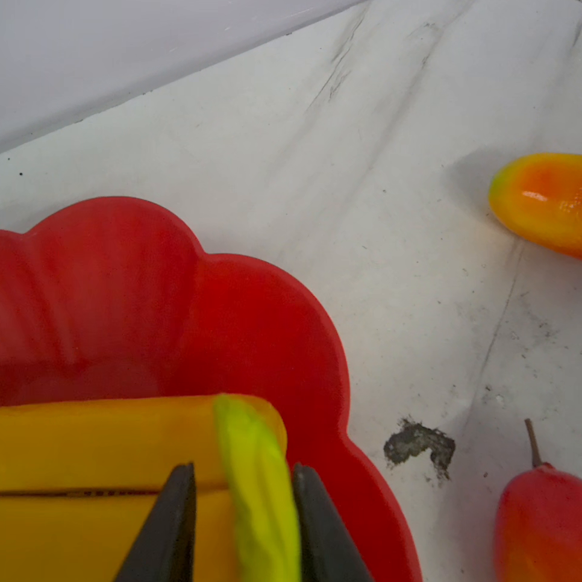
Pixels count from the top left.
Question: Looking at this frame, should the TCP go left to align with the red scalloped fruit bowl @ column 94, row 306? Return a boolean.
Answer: True

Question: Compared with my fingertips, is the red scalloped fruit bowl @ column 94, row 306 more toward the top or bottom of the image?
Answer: Top.

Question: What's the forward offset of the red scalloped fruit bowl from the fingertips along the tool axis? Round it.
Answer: 11 cm.

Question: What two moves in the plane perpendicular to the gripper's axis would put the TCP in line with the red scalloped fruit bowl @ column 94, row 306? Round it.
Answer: 7 cm to the left, then 2 cm down.

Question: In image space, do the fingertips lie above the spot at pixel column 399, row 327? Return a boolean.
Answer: False.

